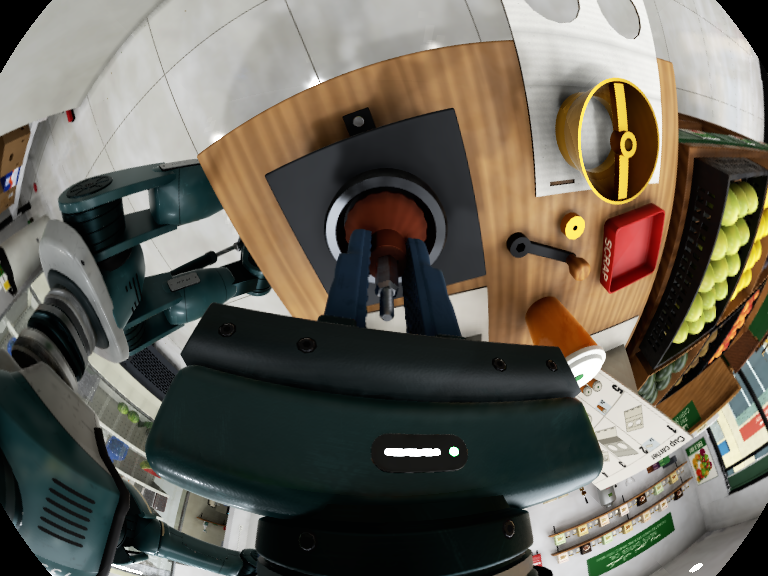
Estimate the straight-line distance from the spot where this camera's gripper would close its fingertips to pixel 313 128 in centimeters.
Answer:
14.5

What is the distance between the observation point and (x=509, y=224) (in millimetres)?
257

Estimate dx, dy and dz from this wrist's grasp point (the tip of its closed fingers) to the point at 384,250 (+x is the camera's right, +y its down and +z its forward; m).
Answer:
(-0.001, 0.004, -0.019)

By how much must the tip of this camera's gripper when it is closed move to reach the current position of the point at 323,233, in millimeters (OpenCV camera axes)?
(-44, -16, 28)

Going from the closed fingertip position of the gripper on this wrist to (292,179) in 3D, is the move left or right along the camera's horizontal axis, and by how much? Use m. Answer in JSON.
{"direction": "left", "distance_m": 0.061}

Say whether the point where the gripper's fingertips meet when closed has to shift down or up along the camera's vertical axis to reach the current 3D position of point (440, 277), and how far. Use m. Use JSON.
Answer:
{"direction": "down", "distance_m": 0.018}

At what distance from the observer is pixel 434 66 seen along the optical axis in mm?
167

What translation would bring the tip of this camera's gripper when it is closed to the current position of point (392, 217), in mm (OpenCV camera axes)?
(4, -18, -3)

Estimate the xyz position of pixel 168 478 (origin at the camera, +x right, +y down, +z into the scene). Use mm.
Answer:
(-40, 35, 28)

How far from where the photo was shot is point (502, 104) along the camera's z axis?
0.600 feet

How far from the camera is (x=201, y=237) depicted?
1096mm

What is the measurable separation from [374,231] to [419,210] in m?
0.034

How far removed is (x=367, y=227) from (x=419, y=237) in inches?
1.36

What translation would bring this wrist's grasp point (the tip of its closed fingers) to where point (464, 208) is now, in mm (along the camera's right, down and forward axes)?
(53, -31, 17)

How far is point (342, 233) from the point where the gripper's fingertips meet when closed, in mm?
41

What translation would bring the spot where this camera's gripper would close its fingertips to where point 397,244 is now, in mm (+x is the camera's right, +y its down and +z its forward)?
(6, 0, -17)

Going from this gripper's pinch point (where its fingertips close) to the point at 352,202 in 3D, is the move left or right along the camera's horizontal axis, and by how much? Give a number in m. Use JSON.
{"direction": "left", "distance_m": 0.022}

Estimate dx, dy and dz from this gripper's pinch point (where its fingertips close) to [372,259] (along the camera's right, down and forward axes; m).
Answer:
(-0.007, 0.008, -0.016)

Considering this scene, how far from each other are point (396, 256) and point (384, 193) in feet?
0.147

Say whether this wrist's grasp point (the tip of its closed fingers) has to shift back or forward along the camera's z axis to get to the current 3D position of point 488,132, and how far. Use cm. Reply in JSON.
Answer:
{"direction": "forward", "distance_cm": 5.0}
